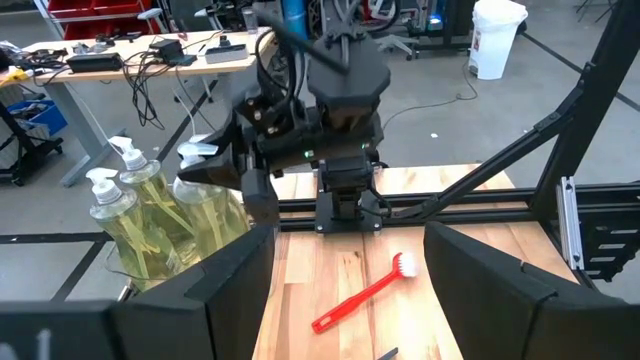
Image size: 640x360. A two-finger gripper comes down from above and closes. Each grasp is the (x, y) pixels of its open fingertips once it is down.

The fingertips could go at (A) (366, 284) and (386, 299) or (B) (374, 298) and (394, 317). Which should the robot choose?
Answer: A

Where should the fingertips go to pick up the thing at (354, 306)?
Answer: [[360, 289], [372, 306]]

